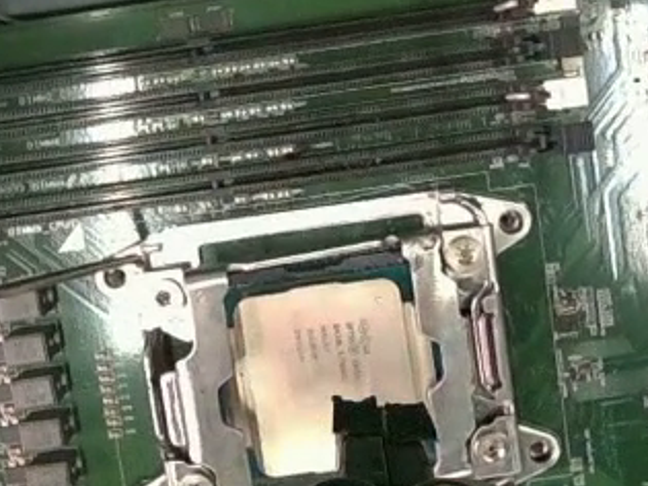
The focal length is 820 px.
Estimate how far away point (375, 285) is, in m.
0.19
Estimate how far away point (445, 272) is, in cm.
18.9
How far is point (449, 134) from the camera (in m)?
0.19
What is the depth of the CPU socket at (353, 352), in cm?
19.0
